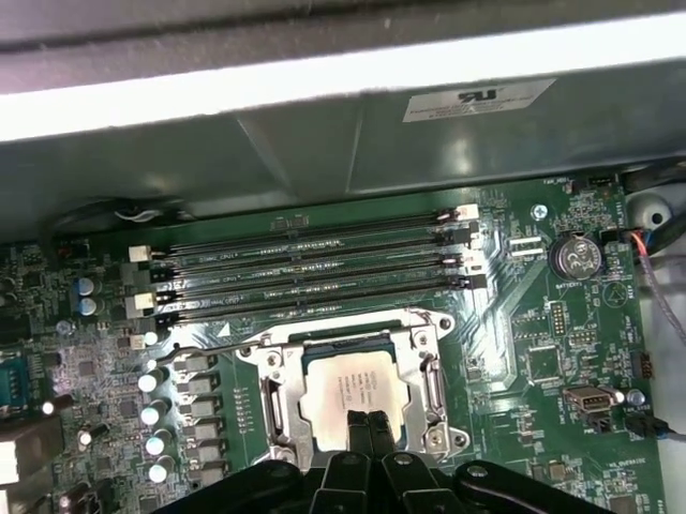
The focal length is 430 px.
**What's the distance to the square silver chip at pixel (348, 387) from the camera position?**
19.1 centimeters.

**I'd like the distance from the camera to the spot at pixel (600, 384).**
20.2 centimeters.

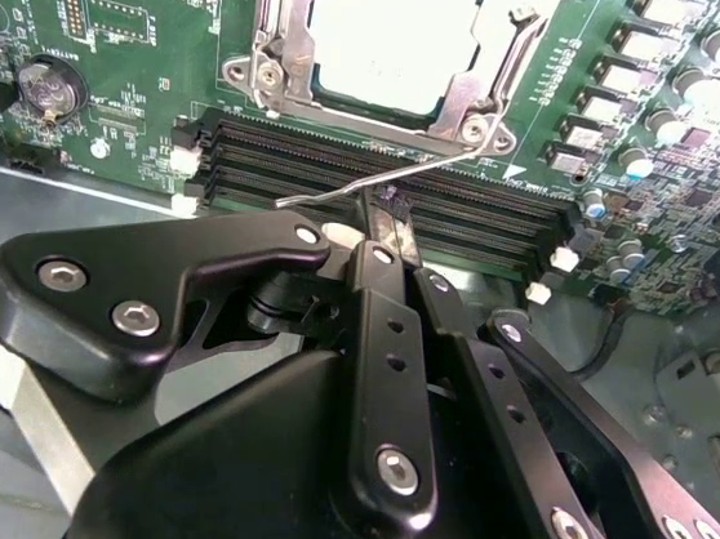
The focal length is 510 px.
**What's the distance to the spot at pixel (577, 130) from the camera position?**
16.4 centimeters.

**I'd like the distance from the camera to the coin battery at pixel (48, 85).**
17.2 centimeters.

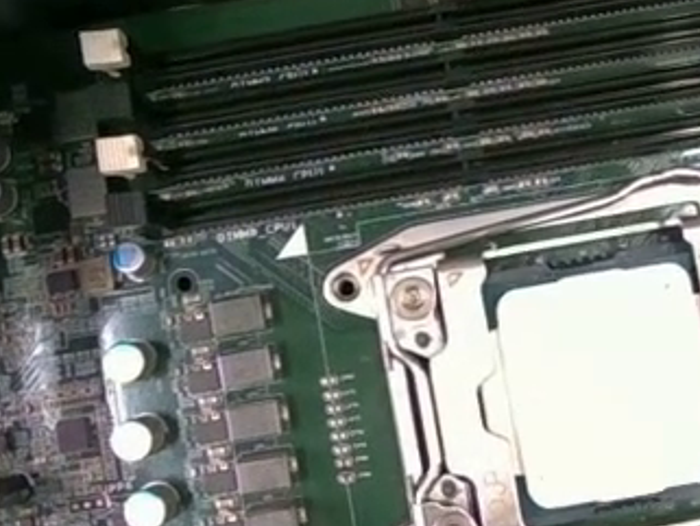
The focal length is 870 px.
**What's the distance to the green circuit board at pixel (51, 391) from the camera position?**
17.7 centimeters.

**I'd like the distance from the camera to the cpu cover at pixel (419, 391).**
16.7 centimeters.

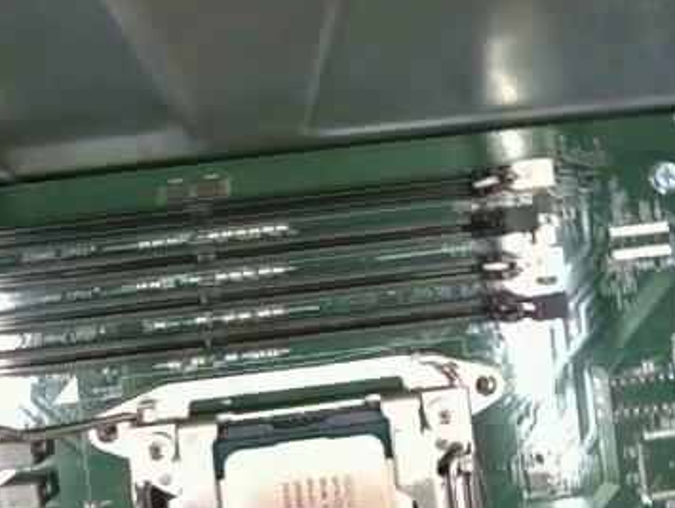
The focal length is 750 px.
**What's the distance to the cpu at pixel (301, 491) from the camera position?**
17.7 centimeters.

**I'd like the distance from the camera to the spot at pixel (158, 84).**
12.1 centimeters.

